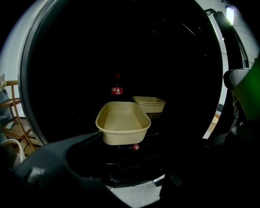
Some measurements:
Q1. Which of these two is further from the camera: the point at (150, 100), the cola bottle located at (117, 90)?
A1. the point at (150, 100)

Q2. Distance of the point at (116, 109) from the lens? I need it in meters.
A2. 0.213 meters

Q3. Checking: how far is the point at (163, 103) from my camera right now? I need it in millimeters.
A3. 279 millimeters

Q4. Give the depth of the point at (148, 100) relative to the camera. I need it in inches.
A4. 14.6 inches

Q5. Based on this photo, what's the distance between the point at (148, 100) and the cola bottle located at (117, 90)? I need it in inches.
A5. 8.1 inches

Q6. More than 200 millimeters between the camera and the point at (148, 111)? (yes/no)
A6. yes

